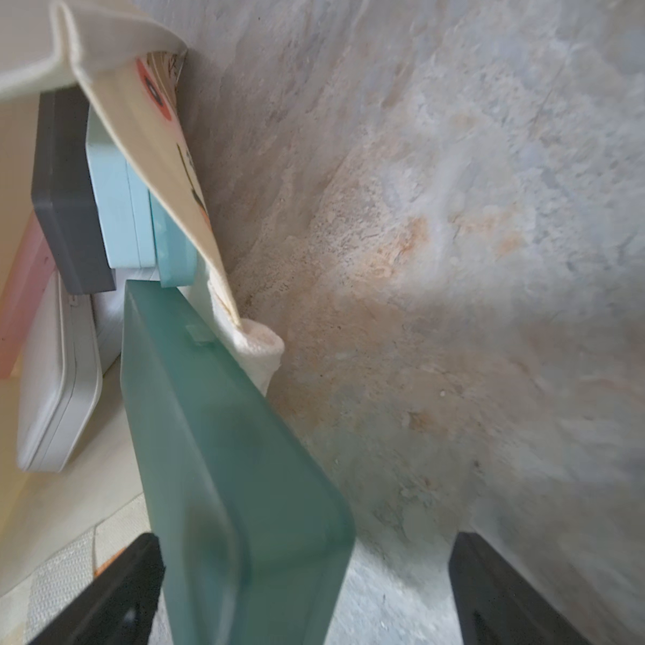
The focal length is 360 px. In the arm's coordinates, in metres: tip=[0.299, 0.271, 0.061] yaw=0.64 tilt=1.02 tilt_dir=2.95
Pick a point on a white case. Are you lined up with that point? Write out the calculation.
White case: at (61, 374)
Spot straight below the gripper: (406, 517)
Gap right in the picture ≈ -0.201 m
Gap up in the picture ≈ 0.057 m
Picture right, in the arm's axes = (cos(yaw), sin(yaw)) = (cos(0.64), sin(0.64)) = (0.802, 0.597)
Picture up, in the arm's axes = (-sin(yaw), cos(yaw)) = (-0.597, 0.802)
Move = gap right × picture right + gap up × picture up = -0.201 × (0.802, 0.597) + 0.057 × (-0.597, 0.802) = (-0.195, -0.074) m
Target = tip + move = (0.299, 0.271) + (-0.195, -0.074) = (0.104, 0.197) m
Length of the move = √((-0.195)² + (-0.074)²) = 0.209 m
Lined up (within 0.02 m)? 0.209 ≥ 0.02, so no
